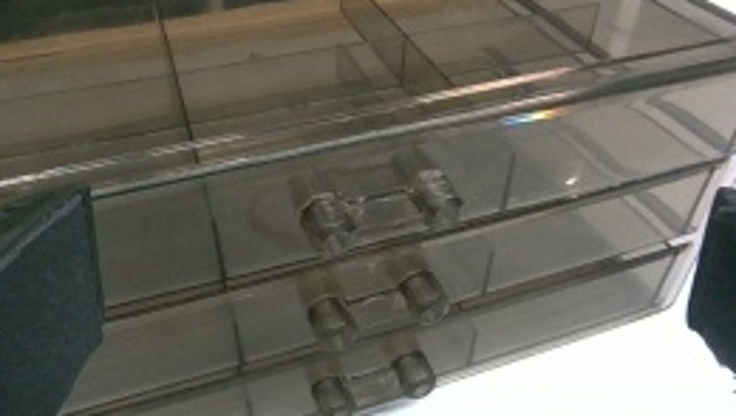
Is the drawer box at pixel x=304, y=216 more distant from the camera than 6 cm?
yes
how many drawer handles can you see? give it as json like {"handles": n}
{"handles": 3}
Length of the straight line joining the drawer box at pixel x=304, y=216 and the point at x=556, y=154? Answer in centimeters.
Straight line: 6.6 cm.
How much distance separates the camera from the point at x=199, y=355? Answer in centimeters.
That's 15.4 cm.
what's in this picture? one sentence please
a see-through smoky plastic organizer with stacked drawers sits on a white surface, with the dark gripper fingers showing at the left and right edges.
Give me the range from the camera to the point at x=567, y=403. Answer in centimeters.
20.0 cm.
